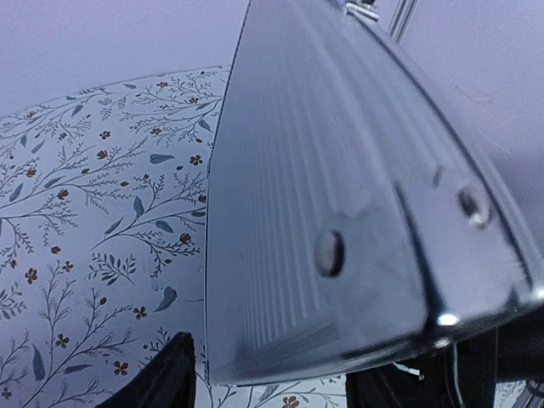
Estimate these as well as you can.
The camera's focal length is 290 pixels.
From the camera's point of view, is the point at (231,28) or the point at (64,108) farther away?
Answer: point at (231,28)
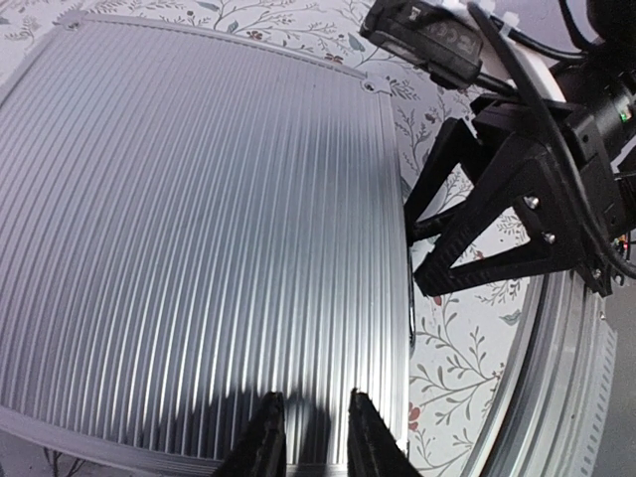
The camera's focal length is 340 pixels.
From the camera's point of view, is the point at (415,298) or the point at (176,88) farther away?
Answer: point at (415,298)
